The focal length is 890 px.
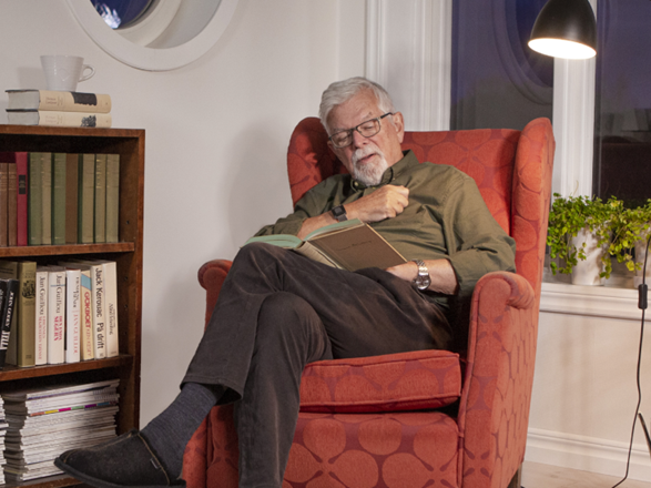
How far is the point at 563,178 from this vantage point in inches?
116

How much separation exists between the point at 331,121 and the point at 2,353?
3.51 ft

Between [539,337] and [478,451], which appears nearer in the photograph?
[478,451]

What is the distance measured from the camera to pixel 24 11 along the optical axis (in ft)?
7.65

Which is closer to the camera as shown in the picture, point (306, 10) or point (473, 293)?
point (473, 293)

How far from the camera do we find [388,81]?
10.6ft

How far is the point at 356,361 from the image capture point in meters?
1.88

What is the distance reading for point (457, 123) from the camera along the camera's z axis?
320cm

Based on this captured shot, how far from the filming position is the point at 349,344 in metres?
1.96

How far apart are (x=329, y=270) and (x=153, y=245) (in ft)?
3.00

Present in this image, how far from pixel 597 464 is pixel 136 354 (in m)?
1.48

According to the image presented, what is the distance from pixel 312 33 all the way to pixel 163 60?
2.37ft

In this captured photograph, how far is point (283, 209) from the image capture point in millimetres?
3213

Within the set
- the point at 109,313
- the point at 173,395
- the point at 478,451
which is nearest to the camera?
the point at 478,451

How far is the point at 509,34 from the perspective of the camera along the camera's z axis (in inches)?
122

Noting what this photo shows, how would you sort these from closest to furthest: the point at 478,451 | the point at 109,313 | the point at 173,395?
the point at 478,451, the point at 109,313, the point at 173,395

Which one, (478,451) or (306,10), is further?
(306,10)

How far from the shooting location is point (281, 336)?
1.81 m

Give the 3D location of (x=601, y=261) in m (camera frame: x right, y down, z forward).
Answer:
(0.86, 0.05, 2.81)

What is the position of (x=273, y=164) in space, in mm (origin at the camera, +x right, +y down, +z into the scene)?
(-185, -280, 3141)

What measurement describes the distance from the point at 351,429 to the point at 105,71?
51.8 inches

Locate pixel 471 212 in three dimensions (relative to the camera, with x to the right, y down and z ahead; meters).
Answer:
(0.36, -0.08, 2.23)

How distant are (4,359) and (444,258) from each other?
1.06 metres
